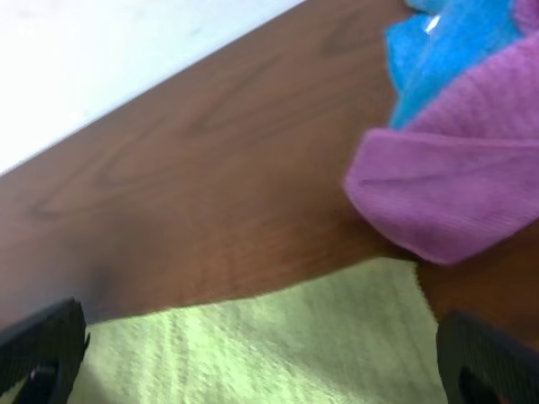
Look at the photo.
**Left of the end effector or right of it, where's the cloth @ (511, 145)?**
right

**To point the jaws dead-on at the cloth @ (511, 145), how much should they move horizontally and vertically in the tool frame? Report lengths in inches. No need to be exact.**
right: 4 inches and up: 1 inch

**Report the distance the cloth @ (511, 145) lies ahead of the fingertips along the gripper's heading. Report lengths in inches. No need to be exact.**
3 inches

